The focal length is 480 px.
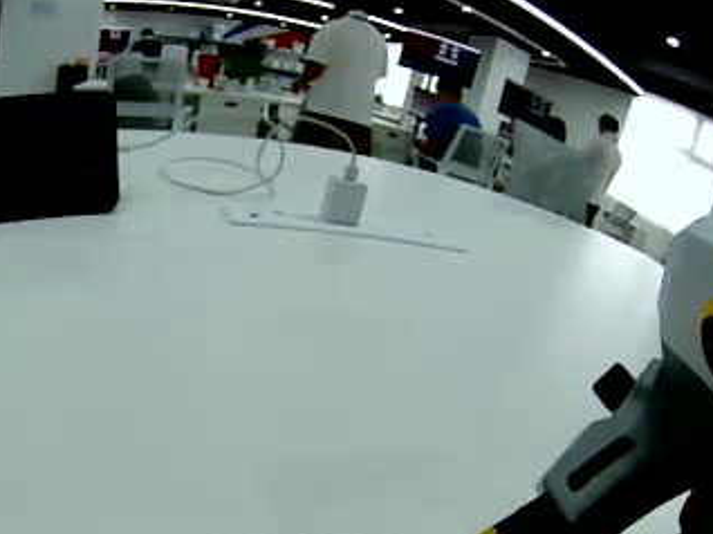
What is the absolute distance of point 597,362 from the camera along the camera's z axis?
1.400 feet

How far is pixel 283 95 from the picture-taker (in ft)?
11.276

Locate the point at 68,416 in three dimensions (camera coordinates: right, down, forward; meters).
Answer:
(-0.133, 0.063, 0.184)

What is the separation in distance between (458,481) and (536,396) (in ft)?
0.442

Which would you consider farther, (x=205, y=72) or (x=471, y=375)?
(x=205, y=72)

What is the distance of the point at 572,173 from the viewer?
1.733 meters

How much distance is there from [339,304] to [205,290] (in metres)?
0.101

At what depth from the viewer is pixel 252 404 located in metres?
0.229

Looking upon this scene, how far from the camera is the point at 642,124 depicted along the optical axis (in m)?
5.409

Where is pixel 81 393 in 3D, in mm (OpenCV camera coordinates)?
(-134, 56, 200)

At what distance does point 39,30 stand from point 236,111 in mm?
3023

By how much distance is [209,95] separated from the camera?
10.073 ft

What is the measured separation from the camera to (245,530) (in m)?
0.159

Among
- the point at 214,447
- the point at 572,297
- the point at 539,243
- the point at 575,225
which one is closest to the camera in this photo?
the point at 214,447

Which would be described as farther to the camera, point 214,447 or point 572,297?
point 572,297

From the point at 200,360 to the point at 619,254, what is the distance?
131.5 cm

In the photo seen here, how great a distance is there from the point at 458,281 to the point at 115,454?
387 mm

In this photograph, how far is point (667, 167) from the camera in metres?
5.087

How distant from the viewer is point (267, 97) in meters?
3.311

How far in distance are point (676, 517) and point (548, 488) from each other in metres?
0.205

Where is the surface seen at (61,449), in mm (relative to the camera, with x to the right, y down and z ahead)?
(-126, 72, 165)

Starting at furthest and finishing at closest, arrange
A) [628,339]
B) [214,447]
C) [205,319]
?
[628,339]
[205,319]
[214,447]

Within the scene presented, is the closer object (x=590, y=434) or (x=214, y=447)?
(x=590, y=434)
